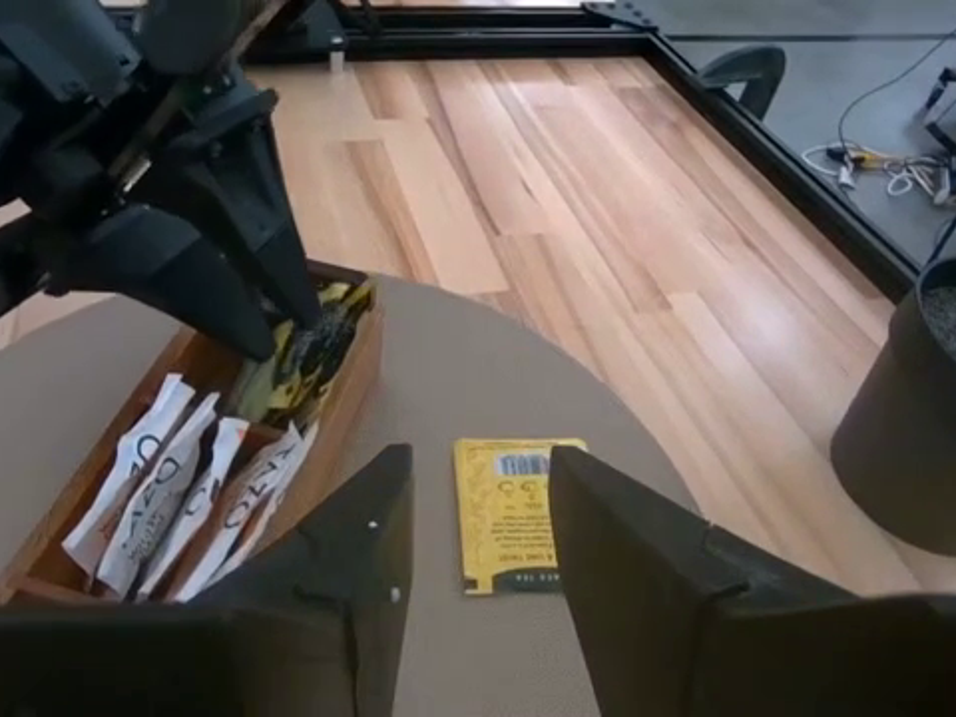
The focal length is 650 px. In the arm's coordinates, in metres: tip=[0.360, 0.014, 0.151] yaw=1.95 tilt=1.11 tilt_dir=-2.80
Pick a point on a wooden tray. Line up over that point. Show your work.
Wooden tray: at (42, 578)
Spot straight below the gripper: below the image
Error right in the image ≈ -0.124 m
Error up in the image ≈ 0.028 m
Image right, in the arm's axes = (cos(yaw), sin(yaw)) = (cos(1.95), sin(1.95)) = (-0.370, 0.929)
Image up, in the arm's axes = (-sin(yaw), cos(yaw)) = (-0.929, -0.370)
Move = error right · image right + error up · image up = -0.124 · (-0.370, 0.929) + 0.028 · (-0.929, -0.370) = (0.020, -0.126) m
Target = tip + move = (0.360, 0.014) + (0.020, -0.126) = (0.380, -0.112) m
Length of the move = √(0.020² + (-0.126)²) = 0.128 m
Lined up to begin with (within 0.02 m)? 0.128 ≥ 0.02, so no
